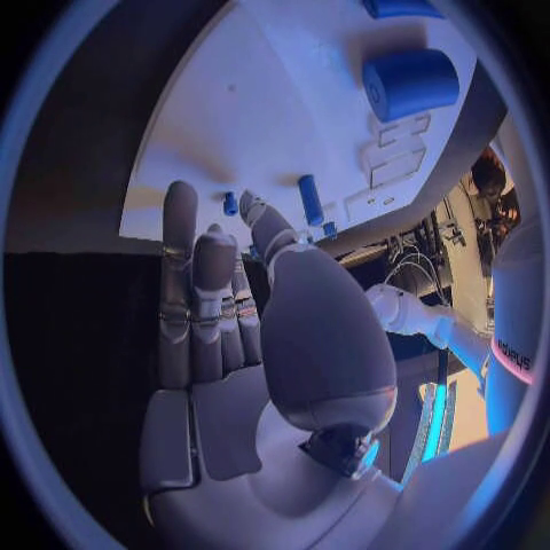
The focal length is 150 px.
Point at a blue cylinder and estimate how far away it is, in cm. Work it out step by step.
Position in the image: (312, 205)
Opposite edges: (305, 175), (317, 225)
Size in pixels = sqrt((317 - 305)**2 + (225 - 175)**2) = 51 px
True size ~ 4.1 cm
Distance = focal length * true size / size in pixels = 150 * 4.1 / 51 = 12.1 cm
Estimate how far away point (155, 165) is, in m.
0.081
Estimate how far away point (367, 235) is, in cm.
46.3
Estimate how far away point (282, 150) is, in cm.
10.7
